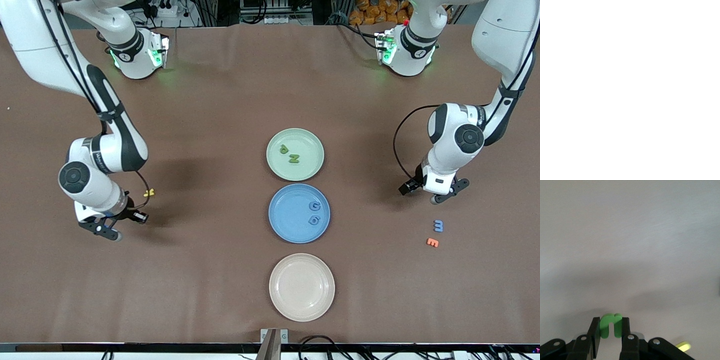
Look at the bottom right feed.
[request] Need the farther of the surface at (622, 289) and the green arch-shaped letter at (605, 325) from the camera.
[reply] surface at (622, 289)
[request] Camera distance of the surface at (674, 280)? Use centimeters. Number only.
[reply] 20.9
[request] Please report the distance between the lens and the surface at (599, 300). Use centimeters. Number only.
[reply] 20.7
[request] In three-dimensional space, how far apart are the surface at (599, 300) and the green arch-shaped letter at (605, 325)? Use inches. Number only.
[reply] 2.5
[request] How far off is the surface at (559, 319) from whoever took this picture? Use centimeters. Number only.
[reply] 20.7
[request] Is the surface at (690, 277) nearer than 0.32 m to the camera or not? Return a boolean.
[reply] True
